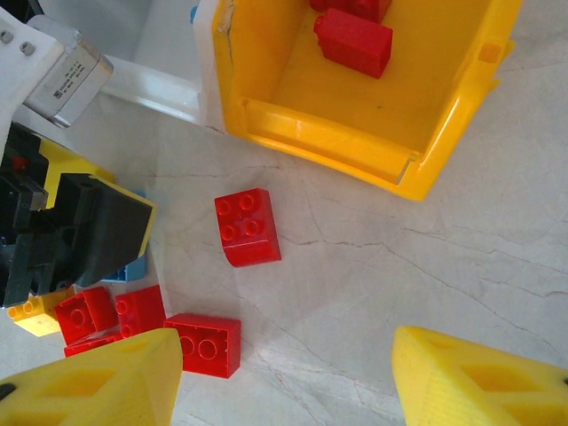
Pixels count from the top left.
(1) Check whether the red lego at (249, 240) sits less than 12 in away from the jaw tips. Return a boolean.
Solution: True
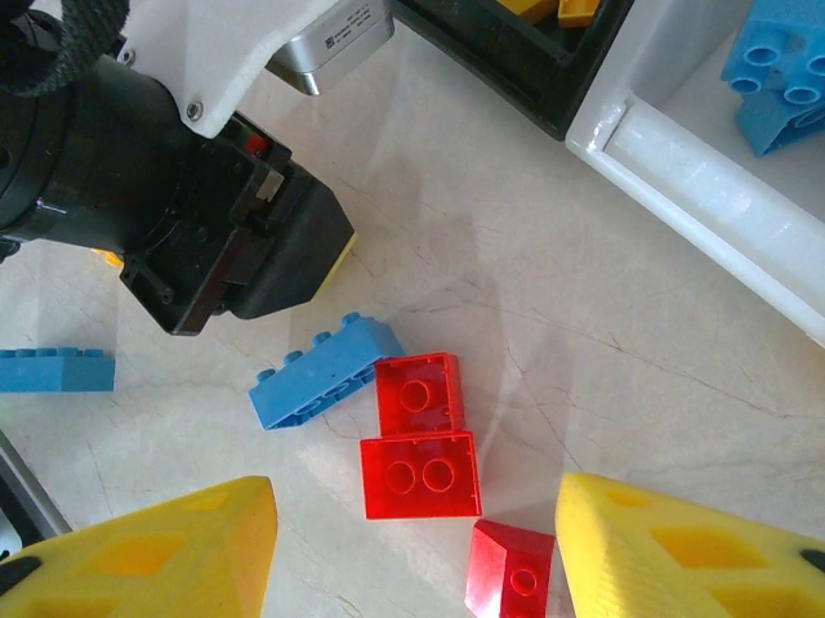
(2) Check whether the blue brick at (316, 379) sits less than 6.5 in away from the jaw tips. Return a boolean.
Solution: True
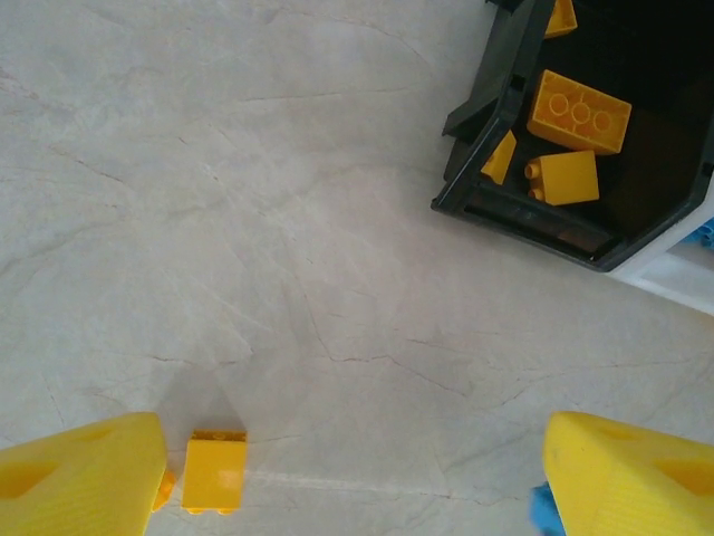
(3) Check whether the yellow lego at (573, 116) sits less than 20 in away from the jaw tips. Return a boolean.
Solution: True
